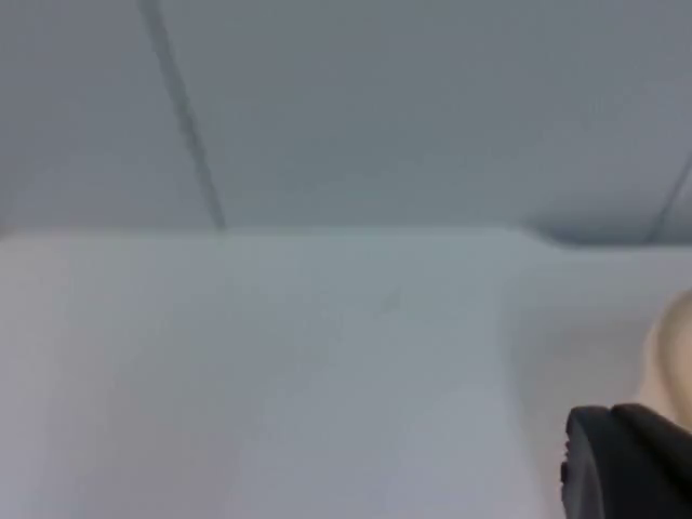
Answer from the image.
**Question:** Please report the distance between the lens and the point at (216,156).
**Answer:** In this image, the depth of the point at (216,156) is roughly 20.5 in.

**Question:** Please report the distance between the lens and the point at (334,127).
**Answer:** In this image, the depth of the point at (334,127) is roughly 19.7 in.

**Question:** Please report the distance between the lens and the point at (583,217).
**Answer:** In this image, the depth of the point at (583,217) is roughly 23.7 in.

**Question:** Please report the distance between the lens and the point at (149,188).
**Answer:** In this image, the depth of the point at (149,188) is roughly 21.6 in.

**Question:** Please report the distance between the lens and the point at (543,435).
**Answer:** In this image, the depth of the point at (543,435) is roughly 19.0 in.

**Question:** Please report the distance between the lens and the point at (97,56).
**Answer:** In this image, the depth of the point at (97,56) is roughly 17.3 in.

